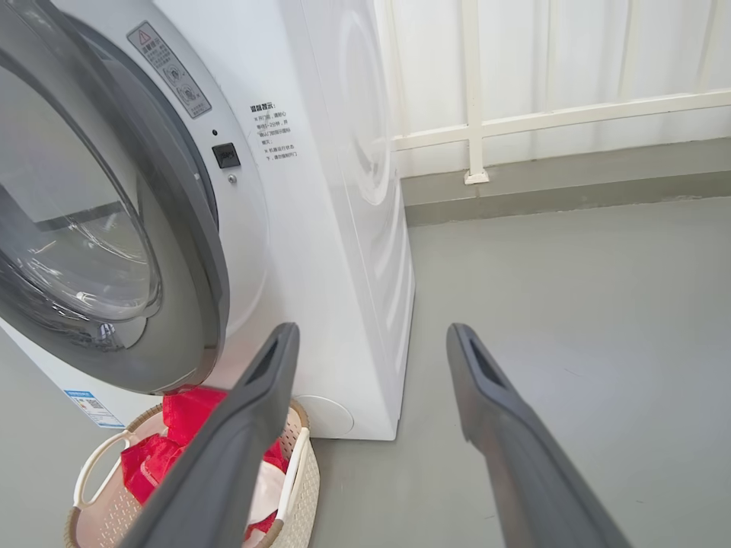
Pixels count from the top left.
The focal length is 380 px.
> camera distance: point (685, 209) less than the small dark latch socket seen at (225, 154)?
no
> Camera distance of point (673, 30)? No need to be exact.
Around 105 centimeters.
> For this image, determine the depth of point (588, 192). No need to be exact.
113 centimeters, roughly.
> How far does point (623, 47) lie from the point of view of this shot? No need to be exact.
Looks like 110 centimeters.
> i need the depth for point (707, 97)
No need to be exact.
About 109 centimeters.
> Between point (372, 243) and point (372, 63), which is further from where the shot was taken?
Point (372, 63).
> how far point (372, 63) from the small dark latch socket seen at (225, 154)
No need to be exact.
Straight line: 35 centimeters.
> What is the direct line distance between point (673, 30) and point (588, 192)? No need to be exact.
Approximately 48 centimeters.
